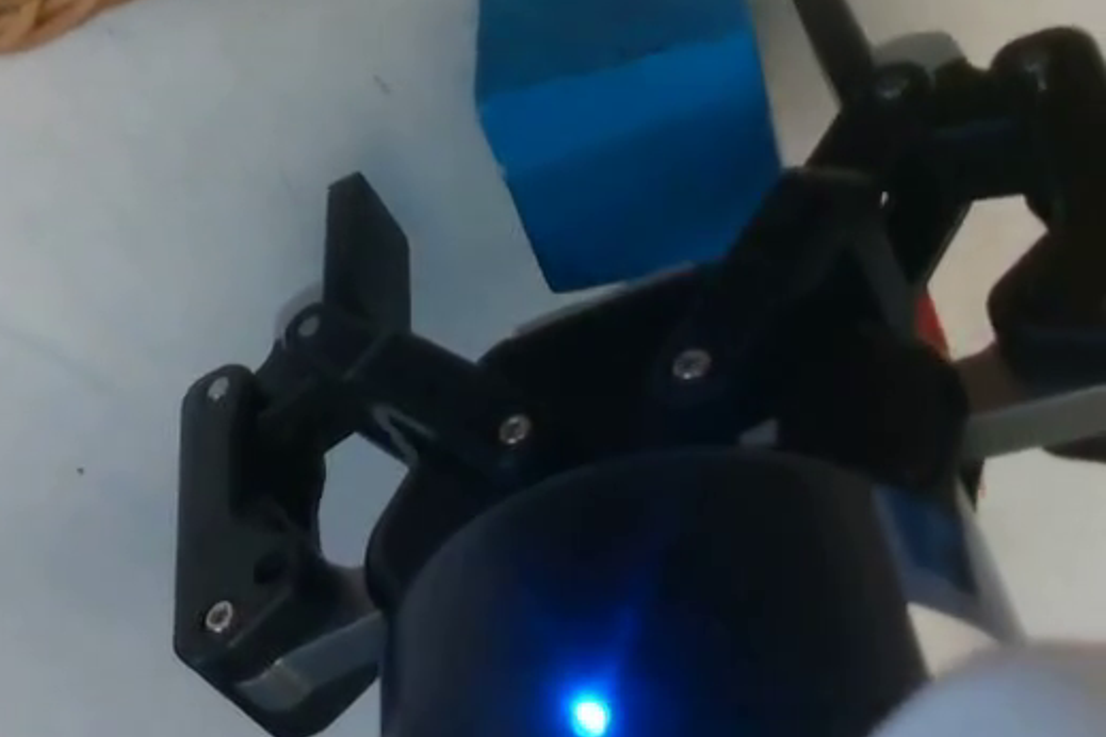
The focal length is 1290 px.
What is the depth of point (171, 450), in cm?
37.4
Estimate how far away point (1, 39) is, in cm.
21.0
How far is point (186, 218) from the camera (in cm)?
31.2
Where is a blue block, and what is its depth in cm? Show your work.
Location: (621, 79)
Edge pixels: (485, 128), (759, 67)
Apparent size = sqrt((759 - 485)^2 + (128 - 67)^2) = 281 px
Actual size: about 4.6 cm
Depth = focal length * actual size / apparent size = 1290 * 4.6 / 281 = 21.1 cm
